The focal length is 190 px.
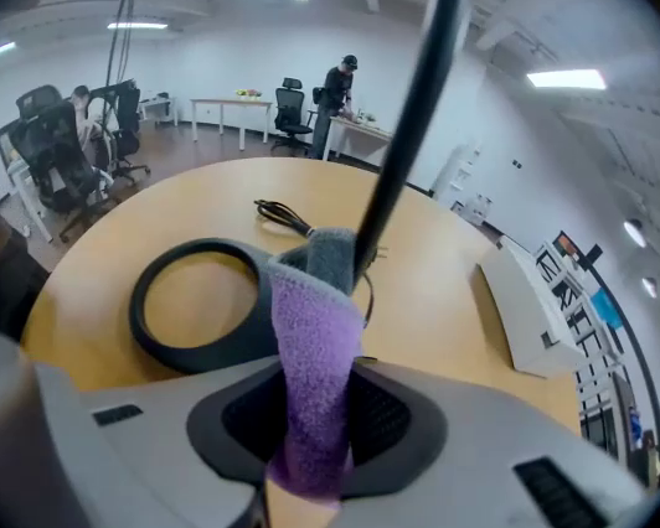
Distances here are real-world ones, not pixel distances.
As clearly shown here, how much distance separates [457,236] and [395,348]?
0.386m

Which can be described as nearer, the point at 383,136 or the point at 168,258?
the point at 168,258

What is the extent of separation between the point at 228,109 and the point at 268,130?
1239 millimetres

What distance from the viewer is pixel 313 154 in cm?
269.2

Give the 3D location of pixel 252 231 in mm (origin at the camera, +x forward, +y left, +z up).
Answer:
(234, 103, 44)

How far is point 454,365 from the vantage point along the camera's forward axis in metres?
0.172

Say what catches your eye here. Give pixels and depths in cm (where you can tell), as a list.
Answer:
- purple cloth (314, 358): 7.4 cm
- thin black stem (411, 124)
- black cable (279, 213)

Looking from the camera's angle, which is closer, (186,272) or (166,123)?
(186,272)

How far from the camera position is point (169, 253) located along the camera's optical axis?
163 mm

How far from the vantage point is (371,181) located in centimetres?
51.2

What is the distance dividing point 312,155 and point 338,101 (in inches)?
36.16

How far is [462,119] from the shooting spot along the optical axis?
216.6cm

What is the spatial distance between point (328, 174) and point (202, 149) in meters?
3.178

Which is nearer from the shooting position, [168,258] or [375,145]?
[168,258]

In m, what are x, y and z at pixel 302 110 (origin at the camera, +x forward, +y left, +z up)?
(2.760, 0.466, 2.763)

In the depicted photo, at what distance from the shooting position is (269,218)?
258mm

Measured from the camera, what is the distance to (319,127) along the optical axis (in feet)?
7.619

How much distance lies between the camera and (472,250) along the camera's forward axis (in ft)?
1.272
